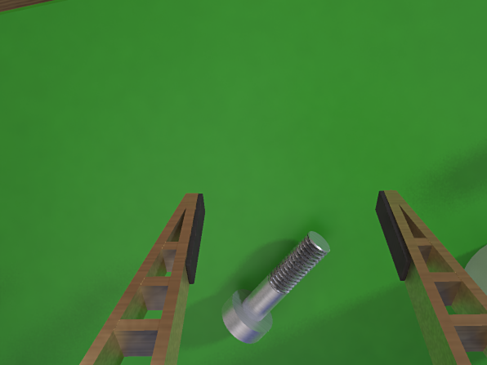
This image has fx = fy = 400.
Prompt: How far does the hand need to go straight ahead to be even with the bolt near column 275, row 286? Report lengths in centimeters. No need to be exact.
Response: 3 cm

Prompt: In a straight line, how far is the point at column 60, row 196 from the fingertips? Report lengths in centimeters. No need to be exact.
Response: 19 cm

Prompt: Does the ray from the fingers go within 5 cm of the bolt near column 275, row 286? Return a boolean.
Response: False

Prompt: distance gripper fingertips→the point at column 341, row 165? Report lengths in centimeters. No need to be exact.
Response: 9 cm

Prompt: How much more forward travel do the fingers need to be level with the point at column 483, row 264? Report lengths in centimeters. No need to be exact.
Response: 3 cm

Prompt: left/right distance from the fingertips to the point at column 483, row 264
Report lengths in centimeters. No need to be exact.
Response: 11 cm right

